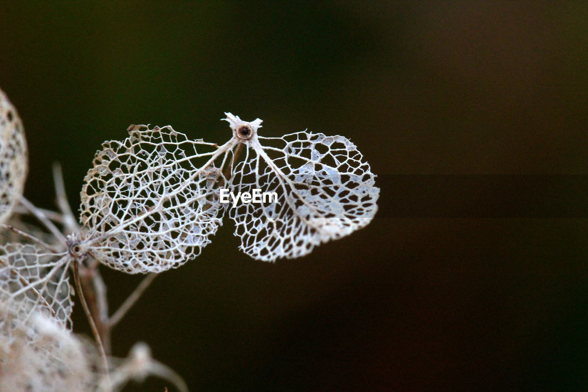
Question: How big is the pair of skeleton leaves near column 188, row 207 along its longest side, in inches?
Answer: 1.4in

